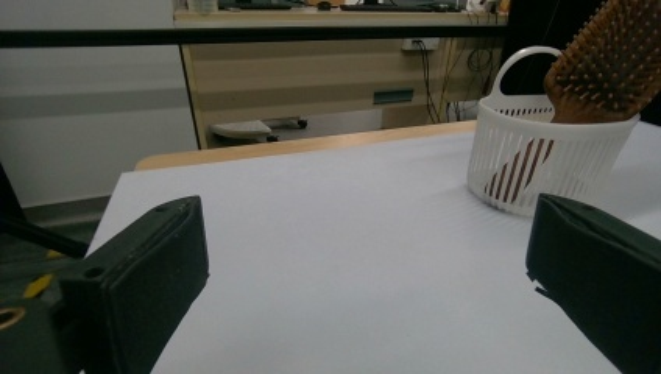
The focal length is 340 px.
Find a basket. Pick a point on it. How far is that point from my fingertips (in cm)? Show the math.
Where the fingertips would meet: at (359, 209), depth ≈ 11.4 cm
Basket: at (535, 156), depth ≈ 29.0 cm
Ahead = object depth − fingertip depth = 29.0 − 11.4 = 17.6 cm
Right of the fingertips ≈ 16.7 cm
Down from the fingertips ≈ -3.4 cm
Distance = √(ahead² + right² + down²) = √(17.6² + 16.7² + (-3.4)²) = 24.5 cm
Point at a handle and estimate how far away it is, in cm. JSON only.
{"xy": [535, 50], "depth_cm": 32.8}
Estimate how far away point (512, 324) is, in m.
0.215
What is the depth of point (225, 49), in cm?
127.1
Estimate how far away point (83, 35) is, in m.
0.868
